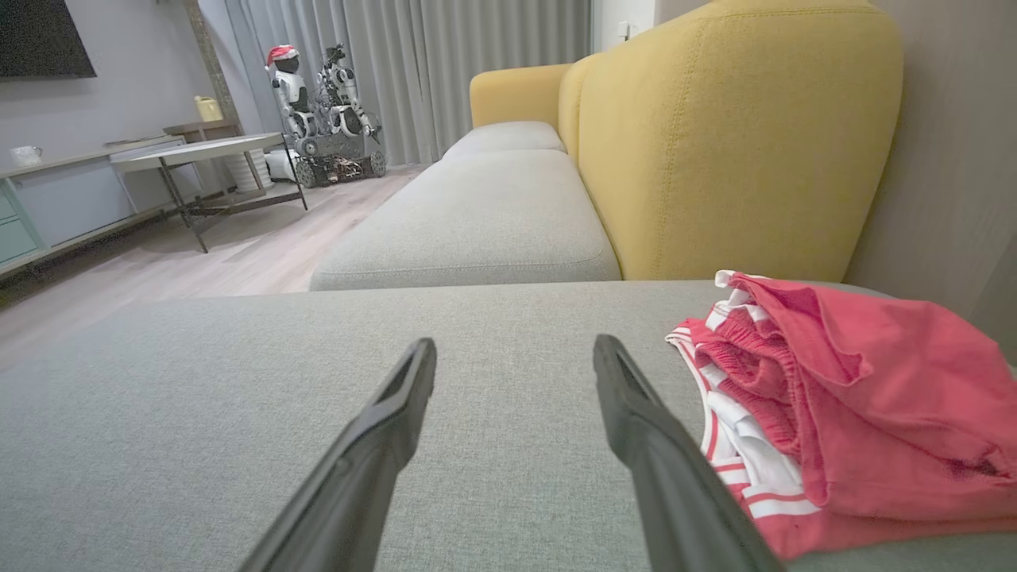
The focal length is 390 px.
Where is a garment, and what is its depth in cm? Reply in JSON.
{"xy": [856, 501], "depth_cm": 18.3}
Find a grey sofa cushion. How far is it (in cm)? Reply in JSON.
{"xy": [489, 223], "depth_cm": 73.4}
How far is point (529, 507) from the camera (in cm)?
22.6
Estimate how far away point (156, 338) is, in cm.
43.9
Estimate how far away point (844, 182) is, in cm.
48.9
